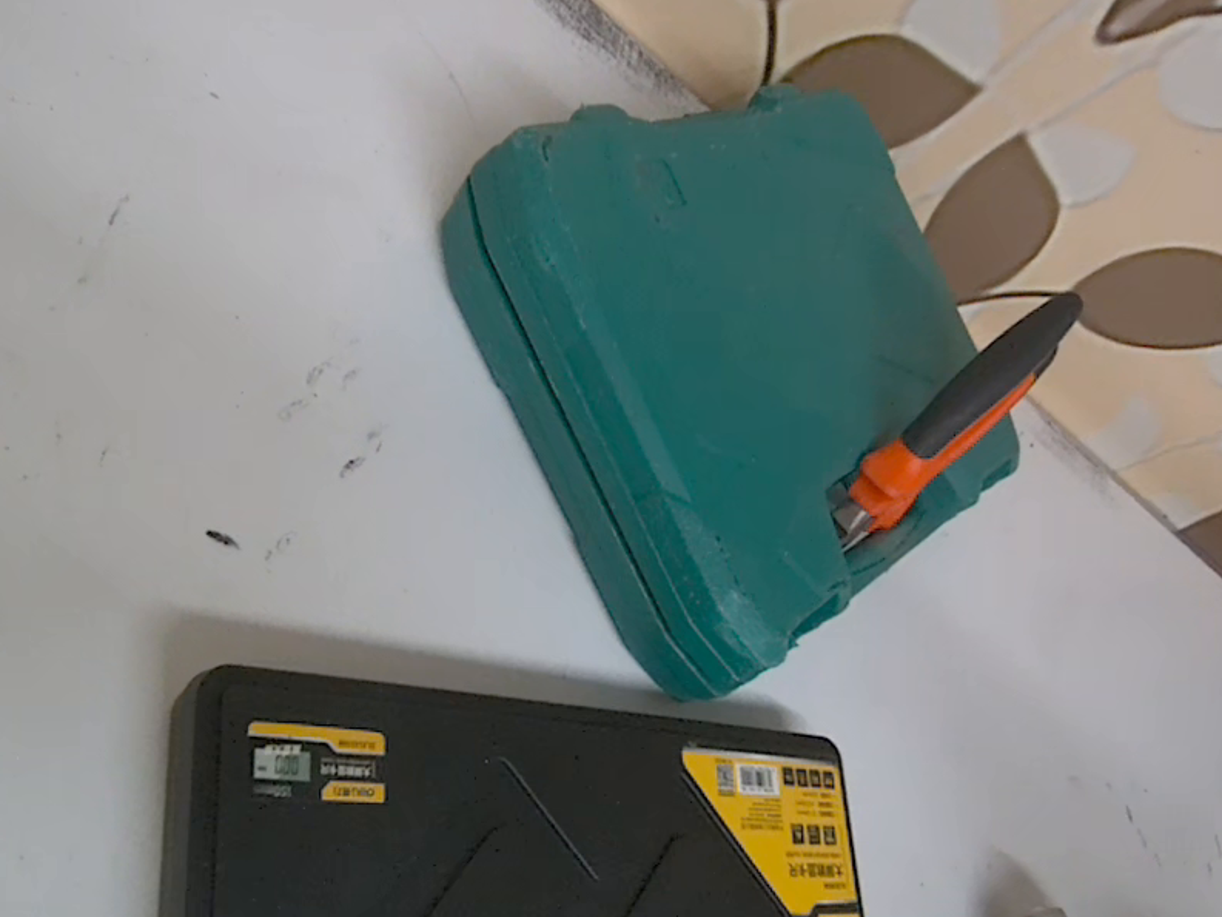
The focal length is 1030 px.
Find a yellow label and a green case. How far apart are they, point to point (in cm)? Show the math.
Yellow label: at (775, 803), depth ≈ 35.8 cm
Green case: at (703, 296), depth ≈ 36.5 cm
Offset across the image ≈ 16.8 cm
Depth offset = 36.5 - 35.8 = 0.7 cm
Straight-line distance = √(offset across the image² + depth offset²) = √(16.8² + 0.7²) = 16.8 cm
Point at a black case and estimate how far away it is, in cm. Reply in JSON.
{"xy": [498, 874], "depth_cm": 28.6}
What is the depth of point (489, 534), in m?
0.350
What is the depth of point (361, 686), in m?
0.279
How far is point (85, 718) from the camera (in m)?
0.259
